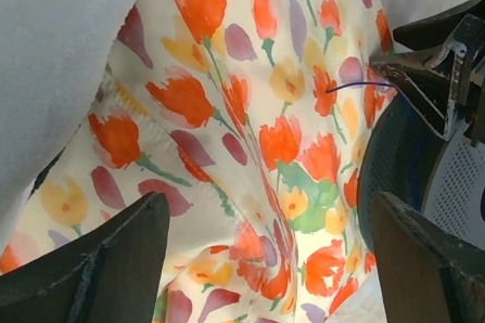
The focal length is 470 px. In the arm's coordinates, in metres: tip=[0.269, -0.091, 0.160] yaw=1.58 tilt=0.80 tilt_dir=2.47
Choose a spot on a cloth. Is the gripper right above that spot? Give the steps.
Cloth: pixel (237, 90)
Spot straight below the gripper: (177, 138)
Offset right in the image ≈ 0.062 m
Offset up in the image ≈ 0.006 m
Image right, in the arm's axes = (cos(yaw), sin(yaw)) = (cos(1.58), sin(1.58)) = (-0.009, 1.000)
Image up, in the arm's axes = (-sin(yaw), cos(yaw)) = (-1.000, -0.009)
Move = offset right · image right + offset up · image up = 0.062 · (-0.009, 1.000) + 0.006 · (-1.000, -0.009) = (-0.007, 0.062) m
Target = tip + move = (0.269, -0.091) + (-0.007, 0.062) = (0.262, -0.029) m
Length of the move = √((-0.007)² + 0.062²) = 0.062 m
Lined up (within 0.02 m)? 0.062 ≥ 0.02, so no
